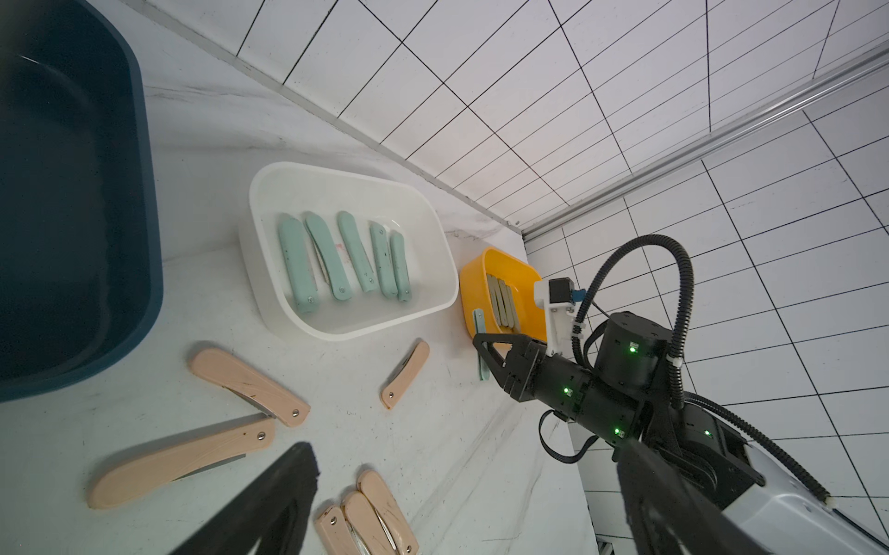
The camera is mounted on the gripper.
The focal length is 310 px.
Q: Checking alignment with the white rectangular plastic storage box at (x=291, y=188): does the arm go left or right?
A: left
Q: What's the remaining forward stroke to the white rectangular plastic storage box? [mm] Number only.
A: 262
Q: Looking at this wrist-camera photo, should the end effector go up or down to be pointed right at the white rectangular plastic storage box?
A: up
